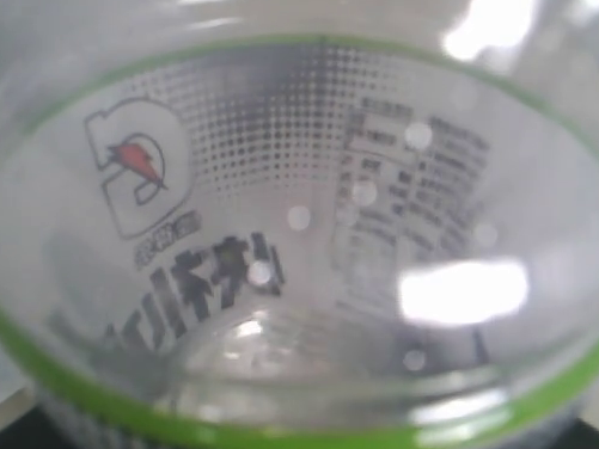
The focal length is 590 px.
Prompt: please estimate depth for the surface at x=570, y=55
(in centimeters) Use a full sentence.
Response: The surface at x=570, y=55 sits 37.3 centimeters from the camera.

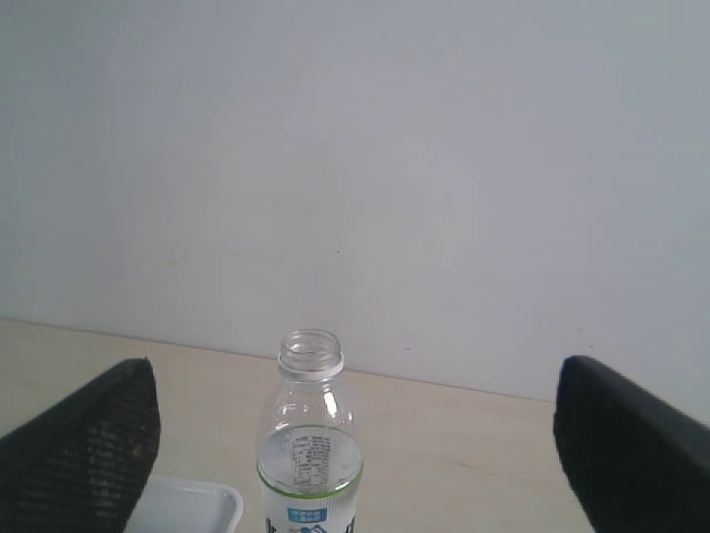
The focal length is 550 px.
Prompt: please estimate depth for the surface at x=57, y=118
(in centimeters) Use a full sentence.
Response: The surface at x=57, y=118 sits 66.0 centimeters from the camera.

